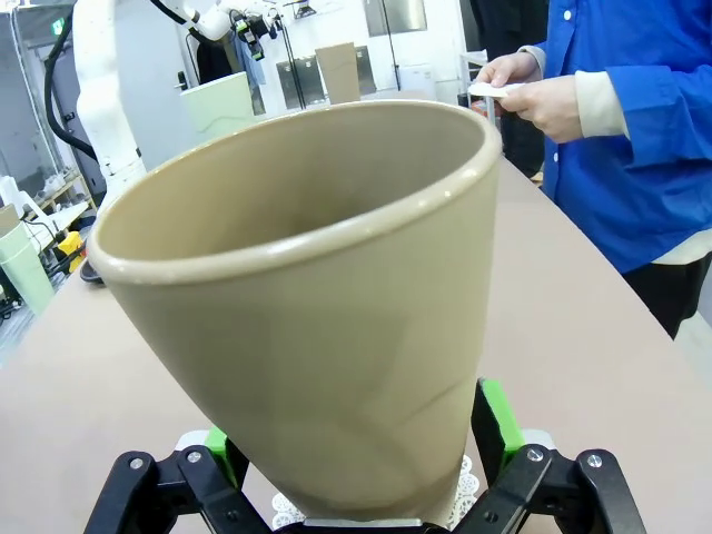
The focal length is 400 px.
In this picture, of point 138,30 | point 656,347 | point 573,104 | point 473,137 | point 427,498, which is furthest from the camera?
point 138,30

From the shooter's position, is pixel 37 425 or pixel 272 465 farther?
pixel 37 425

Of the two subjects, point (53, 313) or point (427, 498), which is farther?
point (53, 313)

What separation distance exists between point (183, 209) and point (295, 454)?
2.55 inches

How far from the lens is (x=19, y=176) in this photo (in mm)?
2422

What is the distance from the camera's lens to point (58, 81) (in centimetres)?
349.2

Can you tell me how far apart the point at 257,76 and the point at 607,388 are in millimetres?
4161

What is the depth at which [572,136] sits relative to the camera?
1.282ft

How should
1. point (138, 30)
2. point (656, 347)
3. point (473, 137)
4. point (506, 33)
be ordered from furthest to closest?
point (138, 30)
point (506, 33)
point (656, 347)
point (473, 137)

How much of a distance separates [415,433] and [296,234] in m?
0.07

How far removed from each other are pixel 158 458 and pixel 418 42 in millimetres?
4339

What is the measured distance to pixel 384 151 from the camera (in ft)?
0.34

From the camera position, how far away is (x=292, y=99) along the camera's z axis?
378.5 centimetres

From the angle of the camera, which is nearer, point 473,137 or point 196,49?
point 473,137

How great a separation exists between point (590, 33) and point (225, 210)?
52.3 centimetres

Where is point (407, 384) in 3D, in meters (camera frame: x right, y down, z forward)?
(0.008, 0.017, 0.065)

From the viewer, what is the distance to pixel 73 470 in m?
0.20

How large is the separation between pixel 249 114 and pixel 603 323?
1.427 ft

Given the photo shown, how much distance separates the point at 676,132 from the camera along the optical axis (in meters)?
0.30

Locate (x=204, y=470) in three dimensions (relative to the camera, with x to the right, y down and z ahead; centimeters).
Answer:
(-3.8, 4.6, 8.6)

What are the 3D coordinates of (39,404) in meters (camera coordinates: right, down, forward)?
(-0.271, 0.104, 0.254)

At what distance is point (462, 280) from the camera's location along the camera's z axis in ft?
0.20

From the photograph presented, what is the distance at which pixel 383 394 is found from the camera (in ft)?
0.21
